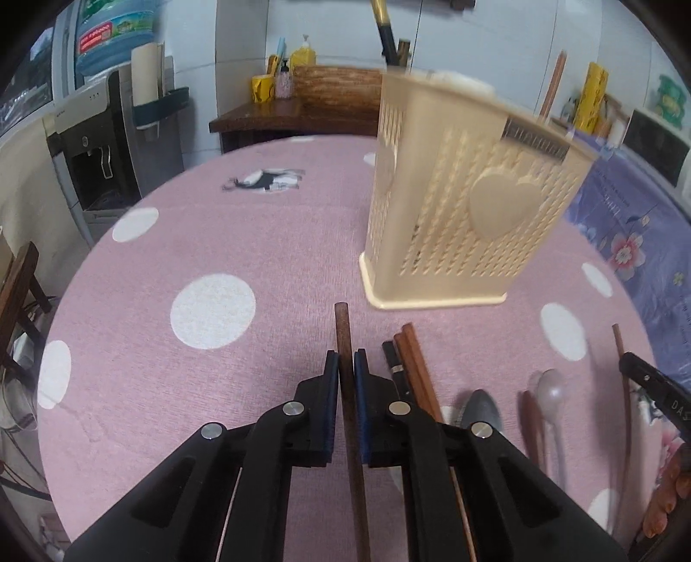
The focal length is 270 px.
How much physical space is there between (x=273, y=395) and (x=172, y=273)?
0.476ft

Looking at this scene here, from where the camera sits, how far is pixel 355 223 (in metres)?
0.264

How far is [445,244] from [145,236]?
295 mm

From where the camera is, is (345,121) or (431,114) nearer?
(431,114)

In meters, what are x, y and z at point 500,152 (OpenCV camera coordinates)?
(0.076, -0.068, 0.101)

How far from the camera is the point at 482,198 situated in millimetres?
123

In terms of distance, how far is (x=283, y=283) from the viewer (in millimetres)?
203

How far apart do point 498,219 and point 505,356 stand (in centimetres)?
10.7

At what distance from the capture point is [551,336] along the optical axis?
19.0 cm

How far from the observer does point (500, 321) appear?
19.8 cm

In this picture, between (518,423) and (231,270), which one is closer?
(518,423)

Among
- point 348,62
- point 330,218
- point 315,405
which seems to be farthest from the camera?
point 348,62

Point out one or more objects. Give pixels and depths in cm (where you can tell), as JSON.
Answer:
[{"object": "cream basket", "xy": [466, 216], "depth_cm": 13.5}, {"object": "water dispenser", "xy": [99, 142]}, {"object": "round table", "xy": [267, 241], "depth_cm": 23.4}]

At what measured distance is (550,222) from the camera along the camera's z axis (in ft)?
0.460

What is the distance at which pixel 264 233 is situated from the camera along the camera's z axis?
0.241m

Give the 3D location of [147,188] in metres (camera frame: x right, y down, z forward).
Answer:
(-0.584, -0.299, 0.572)

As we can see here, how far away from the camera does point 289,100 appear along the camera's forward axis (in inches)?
28.86

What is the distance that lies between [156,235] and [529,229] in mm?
341
